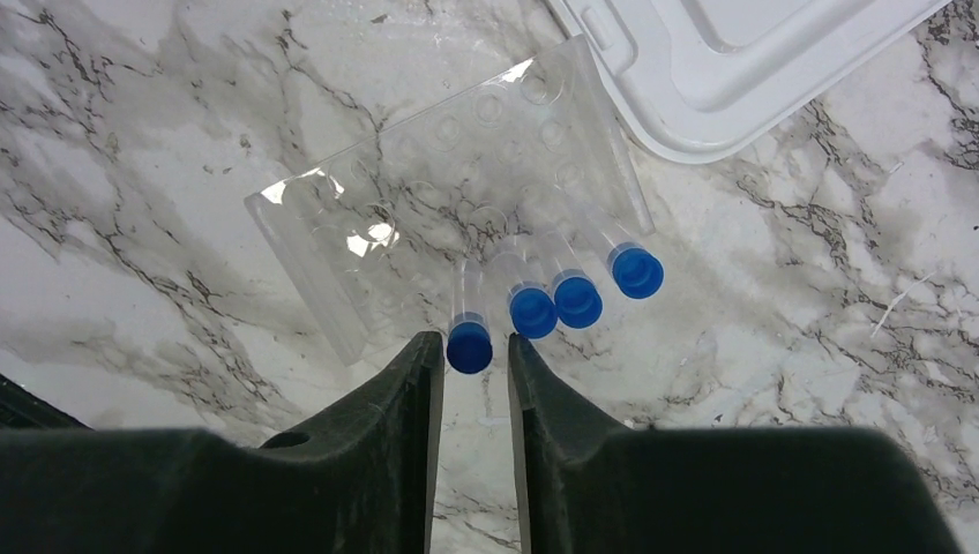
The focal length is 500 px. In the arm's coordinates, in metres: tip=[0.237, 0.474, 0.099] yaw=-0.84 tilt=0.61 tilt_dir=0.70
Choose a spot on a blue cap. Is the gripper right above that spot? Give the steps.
Blue cap: pixel (470, 349)
Where the gripper would land: (474, 343)
Offset right in the picture ≈ -0.001 m
Offset up in the picture ≈ 0.001 m
Picture right, in the arm's axes = (cos(yaw), sin(yaw)) = (cos(-0.84), sin(-0.84)) = (0.667, -0.745)
Picture up, in the arm's axes = (-sin(yaw), cos(yaw)) = (0.745, 0.667)
Move = offset right × picture right + offset up × picture up = -0.001 × (0.667, -0.745) + 0.001 × (0.745, 0.667) = (0.000, 0.001) m
Target = tip + move = (0.237, 0.474) + (0.000, 0.001) = (0.237, 0.475) m
Length of the move = √(0.000² + 0.001²) = 0.001 m
Lined up (within 0.02 m)? 0.001 < 0.02, so yes
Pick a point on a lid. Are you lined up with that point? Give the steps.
Lid: pixel (711, 64)
Where the gripper would land: (474, 343)
Offset right in the picture ≈ 0.090 m
Offset up in the picture ≈ 0.087 m
Picture right, in the arm's axes = (cos(yaw), sin(yaw)) = (cos(-0.84), sin(-0.84)) = (0.667, -0.745)
Picture up, in the arm's axes = (-sin(yaw), cos(yaw)) = (0.745, 0.667)
Move = offset right × picture right + offset up × picture up = 0.090 × (0.667, -0.745) + 0.087 × (0.745, 0.667) = (0.125, -0.009) m
Target = tip + move = (0.237, 0.474) + (0.125, -0.009) = (0.362, 0.465) m
Length of the move = √(0.125² + (-0.009)²) = 0.125 m
Lined up (within 0.02 m)? 0.125 ≥ 0.02, so no
